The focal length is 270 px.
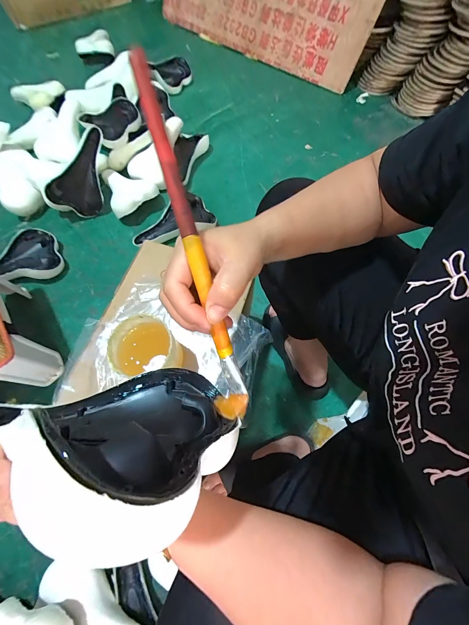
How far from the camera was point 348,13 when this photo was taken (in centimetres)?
103.6

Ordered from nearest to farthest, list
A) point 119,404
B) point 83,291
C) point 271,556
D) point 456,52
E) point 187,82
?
point 271,556
point 119,404
point 83,291
point 456,52
point 187,82

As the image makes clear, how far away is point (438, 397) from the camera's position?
0.594ft

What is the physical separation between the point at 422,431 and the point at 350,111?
1.366 metres

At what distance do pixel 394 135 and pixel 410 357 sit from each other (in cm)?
127.6

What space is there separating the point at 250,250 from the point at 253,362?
293 millimetres

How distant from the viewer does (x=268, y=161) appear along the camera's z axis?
101.3cm

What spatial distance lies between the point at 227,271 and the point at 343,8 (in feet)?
4.870

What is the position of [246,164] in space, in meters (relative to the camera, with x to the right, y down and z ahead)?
(0.043, -0.551, 0.990)

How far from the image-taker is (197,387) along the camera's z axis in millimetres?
263

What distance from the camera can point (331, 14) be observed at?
1.068 m

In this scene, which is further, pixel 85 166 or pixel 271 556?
pixel 85 166

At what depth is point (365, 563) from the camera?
0.650ft

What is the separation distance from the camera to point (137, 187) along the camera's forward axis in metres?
0.869

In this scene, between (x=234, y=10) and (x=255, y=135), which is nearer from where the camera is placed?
(x=255, y=135)

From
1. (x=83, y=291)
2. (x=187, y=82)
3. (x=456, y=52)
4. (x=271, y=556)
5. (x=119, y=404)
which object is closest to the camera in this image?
(x=271, y=556)

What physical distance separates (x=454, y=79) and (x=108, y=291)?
139.6cm

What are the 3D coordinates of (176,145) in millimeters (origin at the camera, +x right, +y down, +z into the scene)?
(-203, -585, 935)

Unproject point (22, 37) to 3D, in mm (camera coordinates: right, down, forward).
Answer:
(-898, -1165, 1130)

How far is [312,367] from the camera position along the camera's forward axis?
577mm

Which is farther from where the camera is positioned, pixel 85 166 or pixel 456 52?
pixel 456 52

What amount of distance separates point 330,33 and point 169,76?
68.6cm

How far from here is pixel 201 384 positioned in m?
0.266
